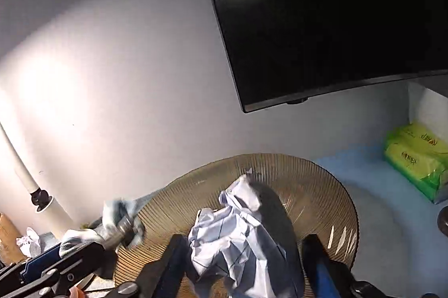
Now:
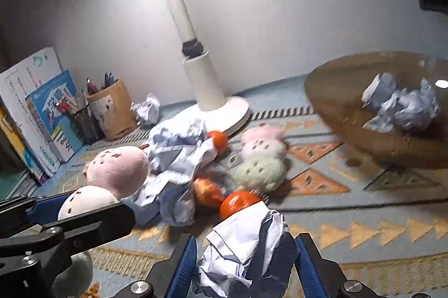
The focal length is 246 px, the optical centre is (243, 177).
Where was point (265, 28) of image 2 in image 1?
[99, 158]
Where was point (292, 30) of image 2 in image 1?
[124, 154]
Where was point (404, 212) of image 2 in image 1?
out of view
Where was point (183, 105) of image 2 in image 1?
hidden
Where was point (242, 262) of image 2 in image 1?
moved
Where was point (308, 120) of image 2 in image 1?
hidden
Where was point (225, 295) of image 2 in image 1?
moved
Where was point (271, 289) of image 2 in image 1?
on the gripper
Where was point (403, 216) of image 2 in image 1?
out of view
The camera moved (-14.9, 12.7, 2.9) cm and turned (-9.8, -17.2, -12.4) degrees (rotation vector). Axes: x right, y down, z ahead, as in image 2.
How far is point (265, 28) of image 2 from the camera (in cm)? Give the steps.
Match in image 1: (99, 158)
Lens distortion: too large to triangulate
Depth ≈ 38.1 cm
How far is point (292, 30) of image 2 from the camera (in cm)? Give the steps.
Match in image 1: (124, 154)
Lens distortion: too large to triangulate
Depth ≈ 37.1 cm
